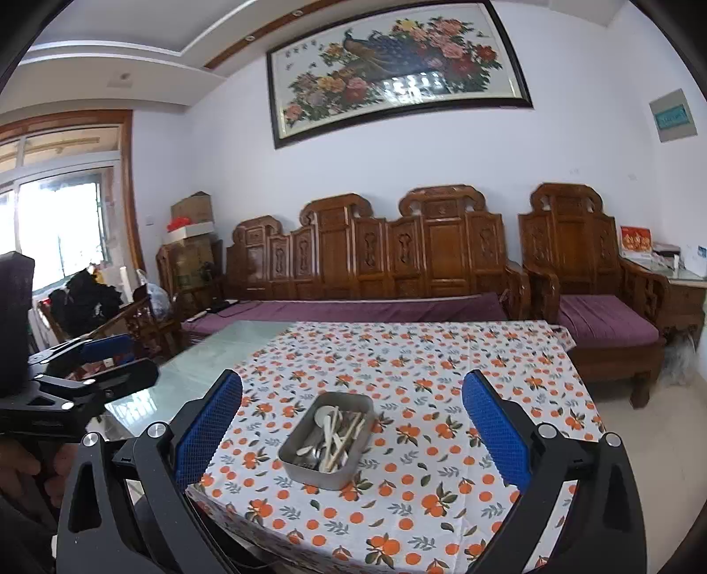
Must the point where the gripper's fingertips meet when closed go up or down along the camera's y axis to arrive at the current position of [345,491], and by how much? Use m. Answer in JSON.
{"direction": "down", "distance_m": 0.277}

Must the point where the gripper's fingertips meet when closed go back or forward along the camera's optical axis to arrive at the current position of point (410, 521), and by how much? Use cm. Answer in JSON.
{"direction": "forward", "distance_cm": 15.7}

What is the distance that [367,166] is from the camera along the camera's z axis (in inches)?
62.96

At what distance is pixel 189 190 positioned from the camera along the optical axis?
7.386 ft

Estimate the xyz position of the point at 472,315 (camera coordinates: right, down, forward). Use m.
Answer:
(0.571, 0.085, 1.208)

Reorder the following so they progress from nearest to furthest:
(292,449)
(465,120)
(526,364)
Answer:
1. (292,449)
2. (526,364)
3. (465,120)

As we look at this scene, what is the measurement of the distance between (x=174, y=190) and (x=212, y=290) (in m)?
1.153

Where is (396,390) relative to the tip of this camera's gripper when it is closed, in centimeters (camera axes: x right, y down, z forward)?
(10.3, 18.1, 48.4)

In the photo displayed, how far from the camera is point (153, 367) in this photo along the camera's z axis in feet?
0.435

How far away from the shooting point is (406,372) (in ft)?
2.212

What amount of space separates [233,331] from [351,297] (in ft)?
2.665

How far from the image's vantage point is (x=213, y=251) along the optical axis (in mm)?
2206

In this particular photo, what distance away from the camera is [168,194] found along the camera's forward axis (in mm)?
2040

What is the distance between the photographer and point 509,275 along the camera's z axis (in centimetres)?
111.5

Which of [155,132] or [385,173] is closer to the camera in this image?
[385,173]

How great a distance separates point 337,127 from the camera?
1.566 metres

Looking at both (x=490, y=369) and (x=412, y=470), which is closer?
(x=412, y=470)

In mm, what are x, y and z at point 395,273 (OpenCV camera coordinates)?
(258, -144, 1616)

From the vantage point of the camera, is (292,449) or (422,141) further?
(422,141)

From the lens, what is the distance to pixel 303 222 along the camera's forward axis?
184.0 cm

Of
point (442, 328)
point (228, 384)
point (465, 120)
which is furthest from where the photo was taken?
point (465, 120)

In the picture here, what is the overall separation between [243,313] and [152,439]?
6.037 feet

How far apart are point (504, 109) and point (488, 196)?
59.5 cm

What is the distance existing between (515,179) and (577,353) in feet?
3.445

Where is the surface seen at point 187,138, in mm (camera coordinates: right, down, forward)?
(-1729, -1669, 2101)

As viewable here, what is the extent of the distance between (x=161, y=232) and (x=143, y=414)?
209.5 centimetres

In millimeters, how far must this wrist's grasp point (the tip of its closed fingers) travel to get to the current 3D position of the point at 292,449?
406
